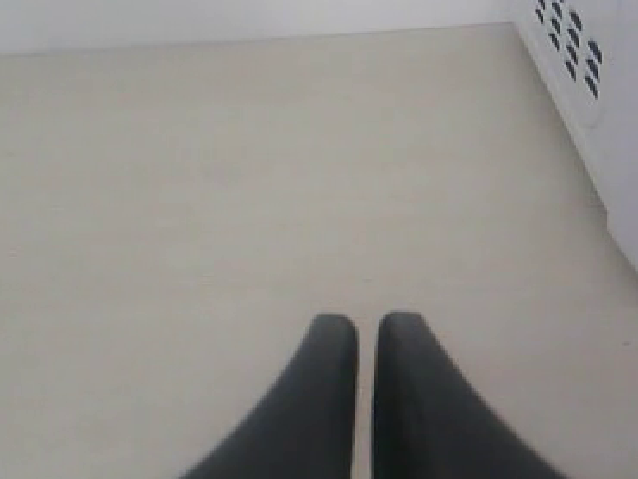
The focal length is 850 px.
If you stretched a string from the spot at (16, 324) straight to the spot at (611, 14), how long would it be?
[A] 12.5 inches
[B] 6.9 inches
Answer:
A
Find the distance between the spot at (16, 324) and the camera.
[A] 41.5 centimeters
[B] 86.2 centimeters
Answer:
A
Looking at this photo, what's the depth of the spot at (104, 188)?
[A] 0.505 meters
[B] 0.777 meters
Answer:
A
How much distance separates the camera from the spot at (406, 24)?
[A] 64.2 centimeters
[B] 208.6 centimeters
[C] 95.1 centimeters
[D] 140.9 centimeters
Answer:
A
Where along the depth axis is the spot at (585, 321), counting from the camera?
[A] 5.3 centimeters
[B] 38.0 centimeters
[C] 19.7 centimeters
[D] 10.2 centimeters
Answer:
B
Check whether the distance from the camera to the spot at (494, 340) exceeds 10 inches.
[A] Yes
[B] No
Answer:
A
